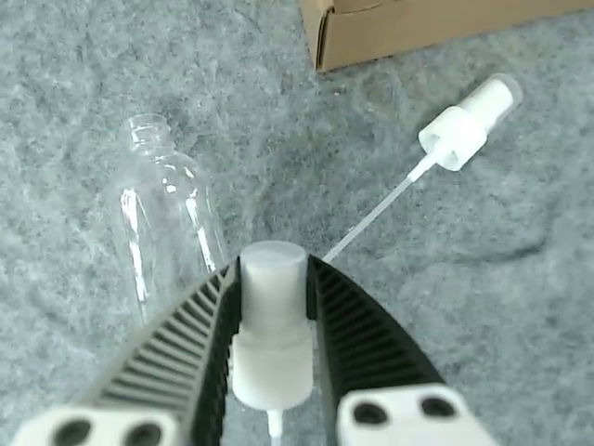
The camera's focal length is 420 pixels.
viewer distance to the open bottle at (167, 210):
7 in.
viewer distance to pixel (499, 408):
7 in.
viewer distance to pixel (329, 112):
7 in.
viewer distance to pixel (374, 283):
7 in.
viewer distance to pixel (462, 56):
7 in.
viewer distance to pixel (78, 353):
7 in.
